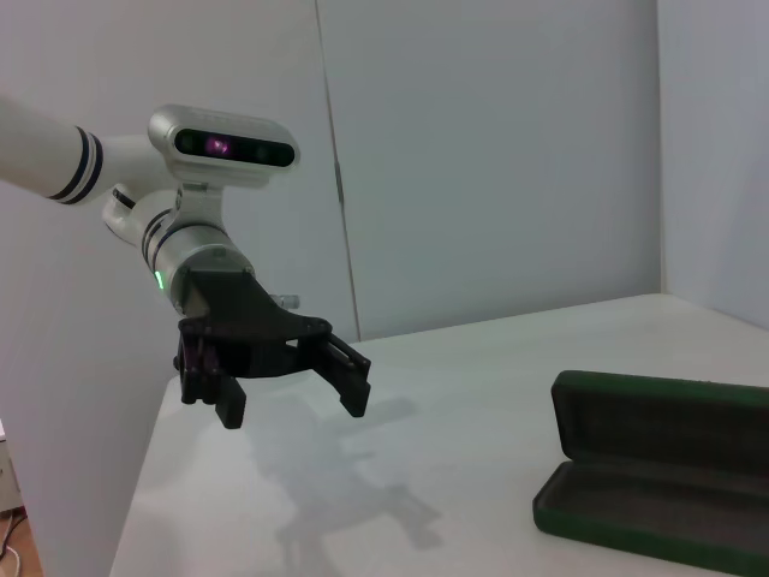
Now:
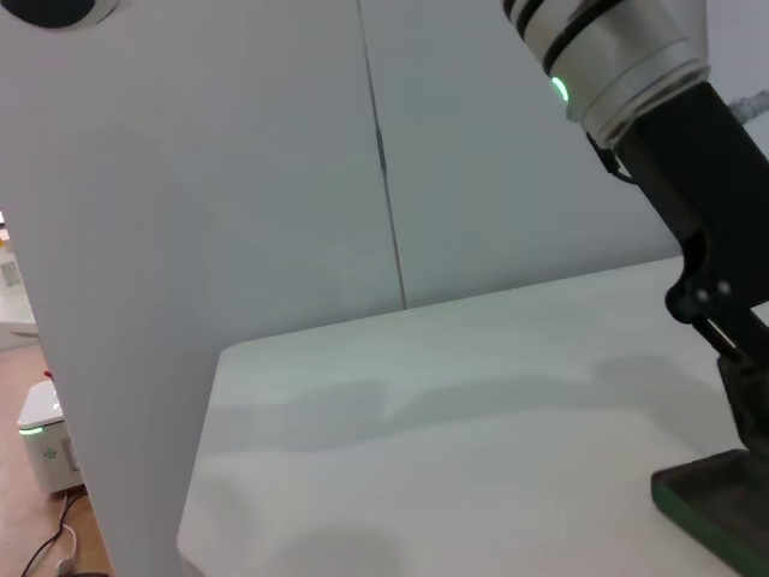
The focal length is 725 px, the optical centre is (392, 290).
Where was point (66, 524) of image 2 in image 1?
[10, 546]
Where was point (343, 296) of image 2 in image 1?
hidden
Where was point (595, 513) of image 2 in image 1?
[528, 562]
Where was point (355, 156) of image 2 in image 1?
[313, 189]
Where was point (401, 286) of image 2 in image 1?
[356, 320]
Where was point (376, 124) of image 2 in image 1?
[335, 158]
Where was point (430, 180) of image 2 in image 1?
[388, 215]
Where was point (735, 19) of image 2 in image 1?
[687, 72]
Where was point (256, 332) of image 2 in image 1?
hidden
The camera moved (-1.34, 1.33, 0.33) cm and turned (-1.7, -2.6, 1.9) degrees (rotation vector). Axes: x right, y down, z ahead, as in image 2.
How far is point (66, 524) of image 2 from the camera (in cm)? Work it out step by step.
Match in image 1: (10, 546)
Lens distortion: small
Without the rotation = (10, 546) rotated by (1.7, 2.6, -1.9) degrees = (63, 528)
Shift in y = 528 − 524 = 4 px, too small to triangulate
Depth by eye ≈ 177.1 cm
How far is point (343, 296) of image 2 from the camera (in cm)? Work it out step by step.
Match in image 1: hidden, so can't triangulate
Depth by eye ≈ 79.2 cm
